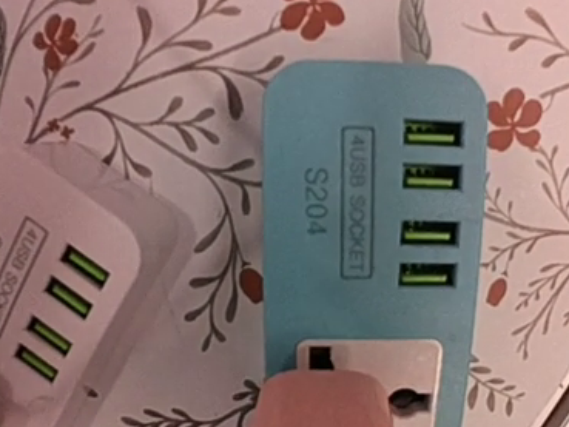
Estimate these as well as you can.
The surface at (219, 84): more than 12 in from the lens or not? (yes/no)
Answer:
no
What depth would a depth sensor at the camera report for the surface at (441, 80) in inches?
Answer:
approx. 4.2 in
Determine whether the surface at (489, 191) or the surface at (96, 307) is closer to the camera.
Answer:
the surface at (96, 307)
